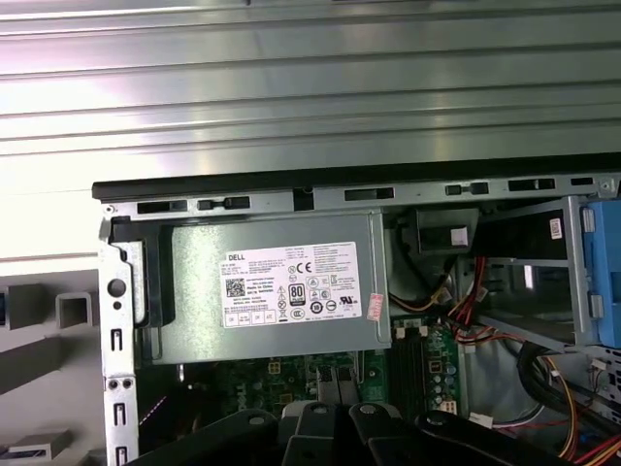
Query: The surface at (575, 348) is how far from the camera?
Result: 22.3 centimetres
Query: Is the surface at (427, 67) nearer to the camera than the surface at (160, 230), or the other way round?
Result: The surface at (160, 230)
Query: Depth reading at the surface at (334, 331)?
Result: 21.5 centimetres
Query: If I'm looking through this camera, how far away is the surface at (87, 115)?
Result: 37.5 centimetres
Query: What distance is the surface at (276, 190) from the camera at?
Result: 20.7 centimetres
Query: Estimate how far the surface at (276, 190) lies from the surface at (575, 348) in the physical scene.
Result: 19.7 centimetres
